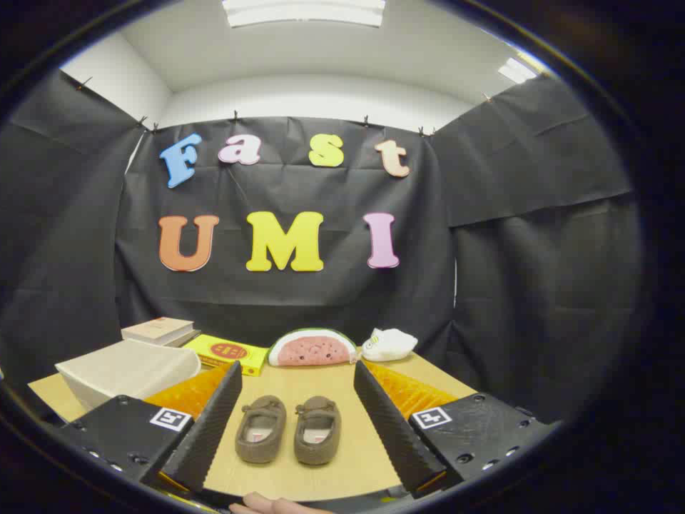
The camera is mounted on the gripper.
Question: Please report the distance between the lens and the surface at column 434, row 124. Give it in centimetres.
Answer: Estimated at 120.6 cm.

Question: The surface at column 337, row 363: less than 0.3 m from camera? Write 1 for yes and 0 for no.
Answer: 0

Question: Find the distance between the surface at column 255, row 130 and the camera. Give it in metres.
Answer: Close to 1.036 m.

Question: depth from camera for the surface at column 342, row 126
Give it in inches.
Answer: The surface at column 342, row 126 sits about 44.2 in away.

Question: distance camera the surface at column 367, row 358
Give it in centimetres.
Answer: 70.8 cm from the camera.

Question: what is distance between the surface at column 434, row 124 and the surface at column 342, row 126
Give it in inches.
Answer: roughly 25.9 in

